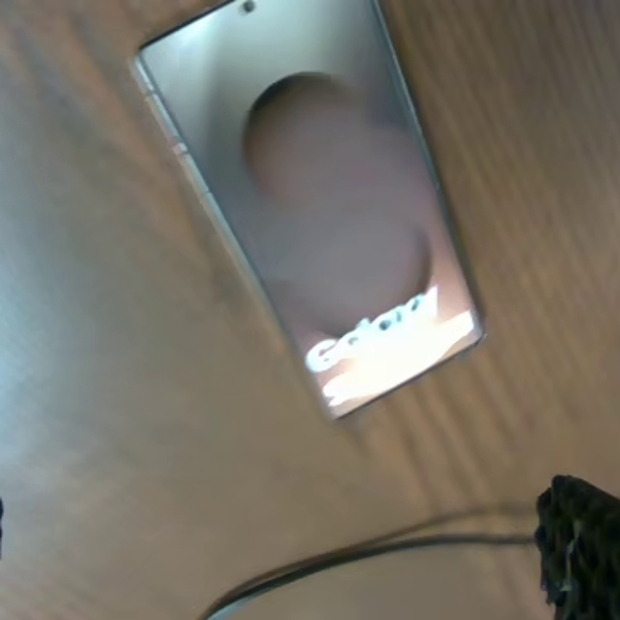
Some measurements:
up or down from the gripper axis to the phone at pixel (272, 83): up
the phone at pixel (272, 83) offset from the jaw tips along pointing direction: 13.0 centimetres
